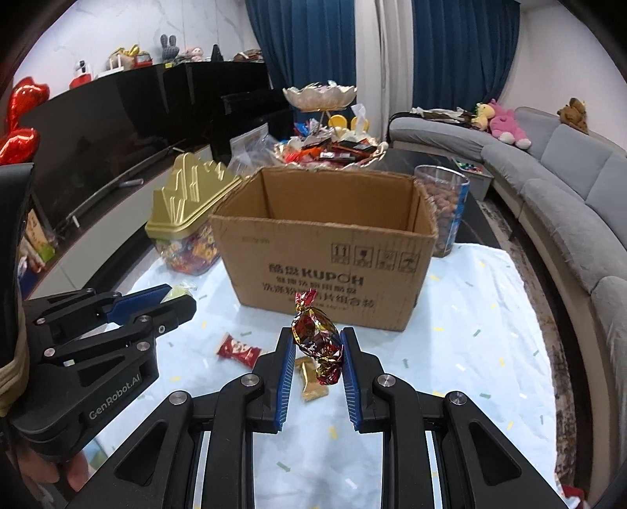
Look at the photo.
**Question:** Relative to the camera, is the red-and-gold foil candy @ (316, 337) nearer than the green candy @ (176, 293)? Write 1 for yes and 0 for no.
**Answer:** 1

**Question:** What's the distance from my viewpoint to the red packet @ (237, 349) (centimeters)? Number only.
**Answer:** 27

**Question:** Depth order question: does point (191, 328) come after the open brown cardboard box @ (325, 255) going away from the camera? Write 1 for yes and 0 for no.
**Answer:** 1

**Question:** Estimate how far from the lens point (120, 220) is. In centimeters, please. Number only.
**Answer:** 93

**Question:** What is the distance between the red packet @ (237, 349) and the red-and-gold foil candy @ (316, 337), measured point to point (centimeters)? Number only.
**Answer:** 20

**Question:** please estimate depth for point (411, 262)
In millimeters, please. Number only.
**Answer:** 211

